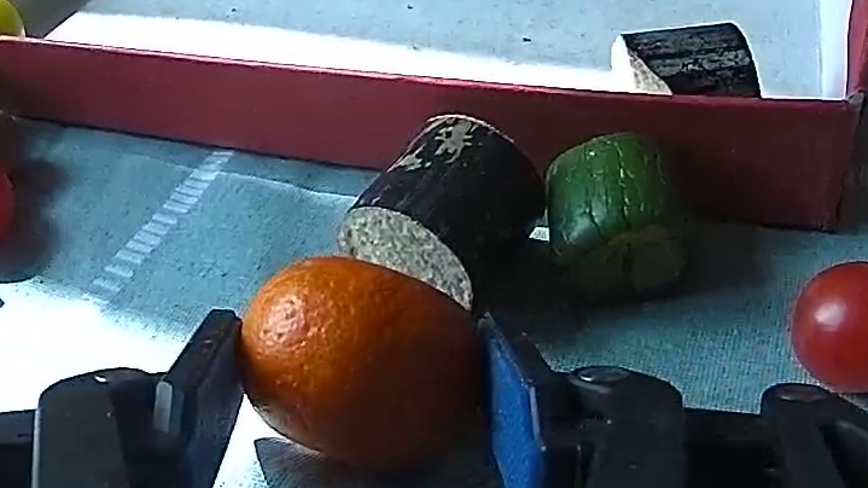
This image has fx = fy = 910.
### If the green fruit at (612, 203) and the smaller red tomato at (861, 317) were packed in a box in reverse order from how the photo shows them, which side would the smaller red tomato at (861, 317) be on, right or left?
left

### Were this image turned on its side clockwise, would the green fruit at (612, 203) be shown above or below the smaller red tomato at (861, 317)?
above

